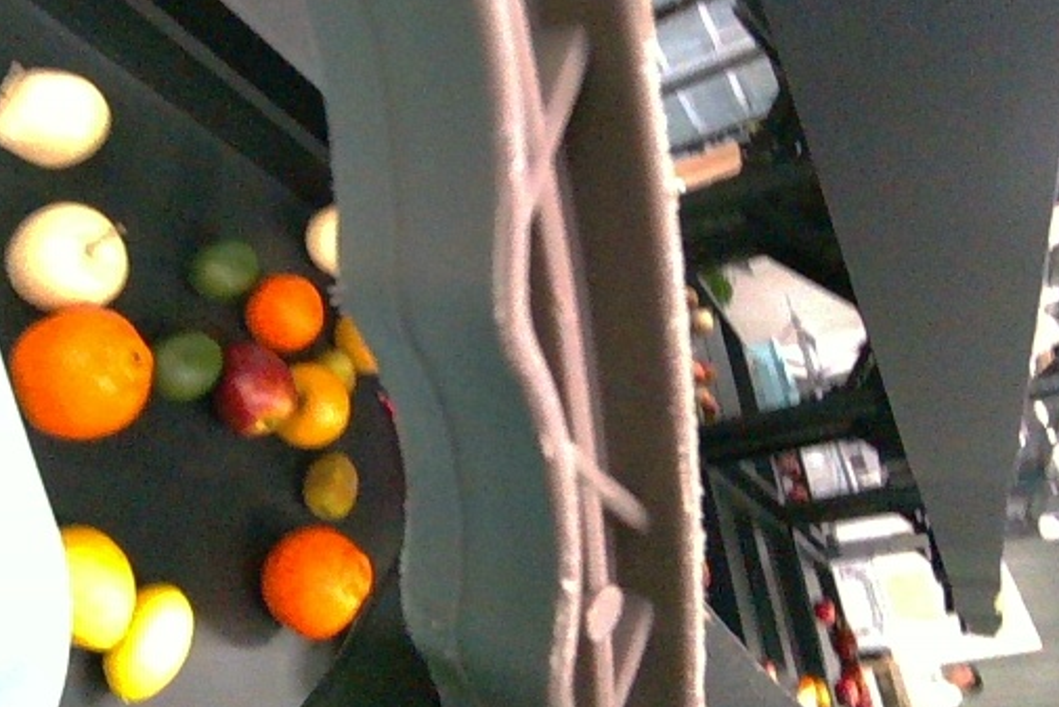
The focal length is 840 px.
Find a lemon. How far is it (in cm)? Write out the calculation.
Pixel: (97, 563)
Edges: (95, 529), (107, 648)
Span in the image = √((107 - 95)² + (648 - 529)²) = 120 px
Actual span ≈ 8.1 cm
Depth = focal length × actual span / span in the image = 840 × 8.1 / 120 = 56.7 cm
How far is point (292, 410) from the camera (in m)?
0.773
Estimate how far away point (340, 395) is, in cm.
82.8
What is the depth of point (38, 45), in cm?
71.1
